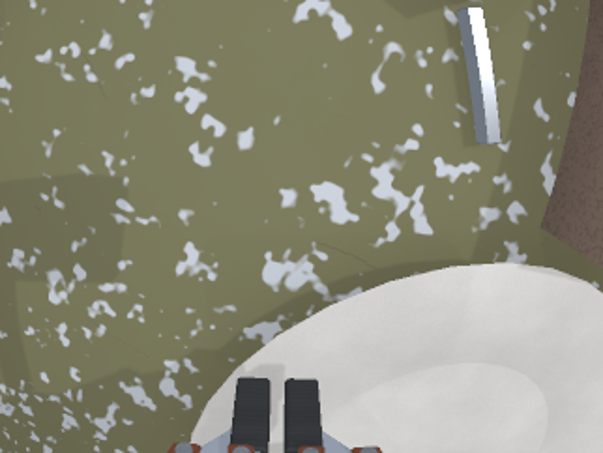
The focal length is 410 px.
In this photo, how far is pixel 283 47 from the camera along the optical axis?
11.6 centimetres

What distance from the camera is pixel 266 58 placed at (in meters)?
0.117

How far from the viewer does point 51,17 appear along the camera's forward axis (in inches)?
4.27

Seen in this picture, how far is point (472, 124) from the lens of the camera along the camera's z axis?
0.124m

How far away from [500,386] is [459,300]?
61mm

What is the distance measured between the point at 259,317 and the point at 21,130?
0.112 m

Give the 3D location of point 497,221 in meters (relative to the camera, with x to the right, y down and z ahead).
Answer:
(0.070, -0.003, 0.134)

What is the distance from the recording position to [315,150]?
0.414ft

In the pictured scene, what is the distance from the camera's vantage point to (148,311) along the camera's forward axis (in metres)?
0.143

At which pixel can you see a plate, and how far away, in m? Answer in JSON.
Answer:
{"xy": [446, 405], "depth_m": 0.155}

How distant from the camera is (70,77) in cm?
11.6

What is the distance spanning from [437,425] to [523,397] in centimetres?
4.3

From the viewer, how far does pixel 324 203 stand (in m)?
0.131

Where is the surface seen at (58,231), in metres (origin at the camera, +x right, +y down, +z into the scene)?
(-0.089, 0.000, 0.132)
